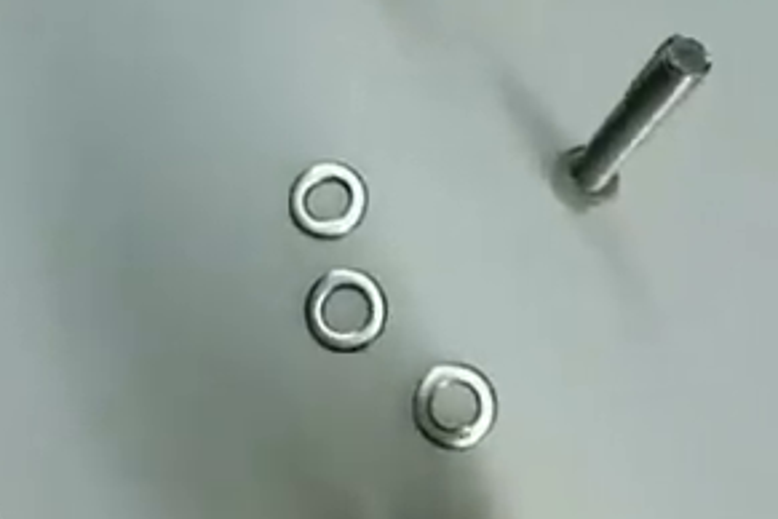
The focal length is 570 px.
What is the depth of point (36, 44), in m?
0.141
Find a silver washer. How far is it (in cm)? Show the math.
Pixel: (340, 282)
Edges: (317, 281), (374, 338)
Apparent span = √((374 - 317)² + (338 - 281)²) = 81 px
True span ≈ 1.9 cm
Distance from the camera = focal length × true span / apparent span = 570 × 1.9 / 81 = 13.4 cm
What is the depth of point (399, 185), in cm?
13.8
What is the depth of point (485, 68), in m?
0.145
